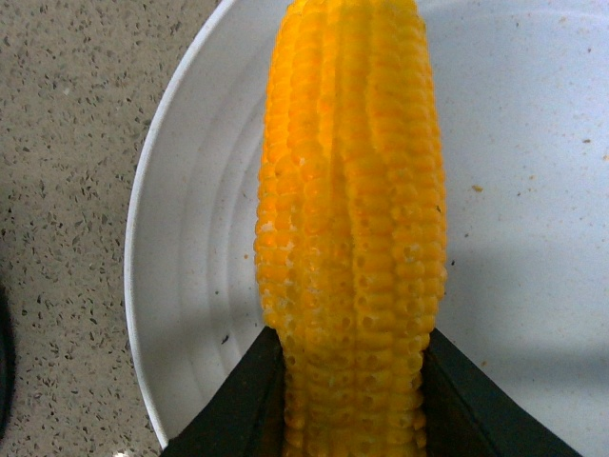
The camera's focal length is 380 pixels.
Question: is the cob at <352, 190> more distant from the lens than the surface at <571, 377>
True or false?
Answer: False

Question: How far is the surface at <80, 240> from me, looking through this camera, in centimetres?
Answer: 14.0 centimetres

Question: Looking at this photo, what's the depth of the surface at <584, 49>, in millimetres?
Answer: 105 millimetres

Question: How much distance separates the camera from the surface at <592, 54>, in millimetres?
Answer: 105 millimetres

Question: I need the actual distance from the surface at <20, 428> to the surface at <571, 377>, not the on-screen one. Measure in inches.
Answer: 7.8 inches

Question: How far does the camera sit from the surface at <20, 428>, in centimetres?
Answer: 14.9 centimetres

